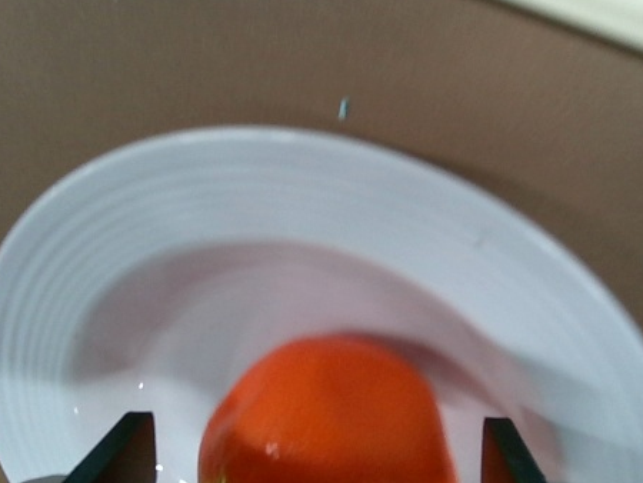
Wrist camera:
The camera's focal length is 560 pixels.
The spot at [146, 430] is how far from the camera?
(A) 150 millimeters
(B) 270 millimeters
A
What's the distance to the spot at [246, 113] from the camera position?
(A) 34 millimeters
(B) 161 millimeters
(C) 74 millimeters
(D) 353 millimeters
B
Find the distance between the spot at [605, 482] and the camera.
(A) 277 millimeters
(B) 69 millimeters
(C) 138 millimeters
C
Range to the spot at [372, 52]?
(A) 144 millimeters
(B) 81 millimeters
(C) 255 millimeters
A
